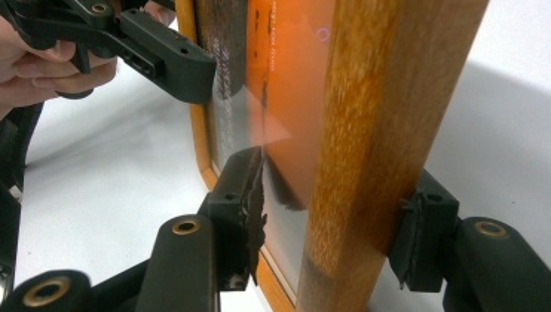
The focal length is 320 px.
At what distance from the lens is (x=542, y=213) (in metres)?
0.118

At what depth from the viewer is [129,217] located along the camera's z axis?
0.209m

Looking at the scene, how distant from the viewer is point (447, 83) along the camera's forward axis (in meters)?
0.057

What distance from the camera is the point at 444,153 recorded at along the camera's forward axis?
0.149 m

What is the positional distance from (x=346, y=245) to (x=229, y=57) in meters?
0.085

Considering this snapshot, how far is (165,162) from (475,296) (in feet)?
0.681

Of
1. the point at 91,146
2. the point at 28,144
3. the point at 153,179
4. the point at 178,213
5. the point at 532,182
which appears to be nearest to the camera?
the point at 532,182

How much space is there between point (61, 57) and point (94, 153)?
13.8cm

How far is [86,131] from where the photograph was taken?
1.011ft

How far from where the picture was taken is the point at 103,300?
61mm

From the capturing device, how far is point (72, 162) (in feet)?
0.928

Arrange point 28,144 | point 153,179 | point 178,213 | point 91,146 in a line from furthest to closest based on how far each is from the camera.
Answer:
point 28,144 > point 91,146 > point 153,179 > point 178,213

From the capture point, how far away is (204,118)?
0.177m

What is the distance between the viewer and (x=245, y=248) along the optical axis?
73 mm

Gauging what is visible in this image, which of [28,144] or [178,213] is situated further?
[28,144]

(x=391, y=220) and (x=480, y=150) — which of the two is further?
(x=480, y=150)

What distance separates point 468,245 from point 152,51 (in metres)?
0.122

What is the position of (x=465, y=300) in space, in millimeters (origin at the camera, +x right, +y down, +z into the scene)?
(38, 29, 62)

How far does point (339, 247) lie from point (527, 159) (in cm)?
11.3

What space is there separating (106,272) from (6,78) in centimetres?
12.3

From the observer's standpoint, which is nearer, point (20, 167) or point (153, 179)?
point (153, 179)

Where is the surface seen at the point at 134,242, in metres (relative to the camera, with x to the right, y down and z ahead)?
(-0.084, 0.052, 0.194)

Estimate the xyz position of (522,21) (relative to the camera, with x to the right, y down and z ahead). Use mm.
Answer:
(140, -77, 179)
